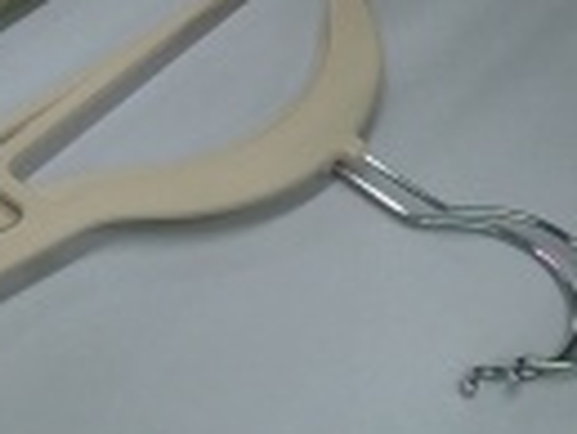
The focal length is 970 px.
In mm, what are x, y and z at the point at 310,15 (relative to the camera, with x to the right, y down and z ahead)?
(7, -68, 329)

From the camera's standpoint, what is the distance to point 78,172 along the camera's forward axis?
0.878 feet

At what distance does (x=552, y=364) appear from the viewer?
10.06 inches

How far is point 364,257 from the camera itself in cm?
26.8

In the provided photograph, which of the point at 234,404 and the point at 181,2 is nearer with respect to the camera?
the point at 234,404

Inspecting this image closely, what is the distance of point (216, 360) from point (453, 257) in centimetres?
7.3

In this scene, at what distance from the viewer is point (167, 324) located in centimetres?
24.2

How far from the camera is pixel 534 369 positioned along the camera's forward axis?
0.835ft

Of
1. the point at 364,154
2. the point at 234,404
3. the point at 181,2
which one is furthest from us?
the point at 181,2

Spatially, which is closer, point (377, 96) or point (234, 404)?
point (234, 404)

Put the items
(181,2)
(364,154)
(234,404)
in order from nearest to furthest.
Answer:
(234,404), (364,154), (181,2)

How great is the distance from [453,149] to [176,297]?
0.328 feet

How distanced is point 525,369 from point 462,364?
0.049 feet

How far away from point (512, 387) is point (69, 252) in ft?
0.37

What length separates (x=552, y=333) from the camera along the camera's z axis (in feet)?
0.86

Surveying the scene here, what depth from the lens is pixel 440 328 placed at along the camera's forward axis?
25.8 cm

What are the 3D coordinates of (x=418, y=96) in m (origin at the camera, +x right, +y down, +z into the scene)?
(0.039, -0.038, 0.312)

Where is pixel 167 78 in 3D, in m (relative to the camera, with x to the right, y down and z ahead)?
(-0.037, -0.043, 0.297)

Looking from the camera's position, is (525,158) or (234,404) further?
(525,158)

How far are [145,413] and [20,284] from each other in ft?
0.15

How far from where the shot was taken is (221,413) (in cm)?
23.1

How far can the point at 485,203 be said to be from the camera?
0.946ft
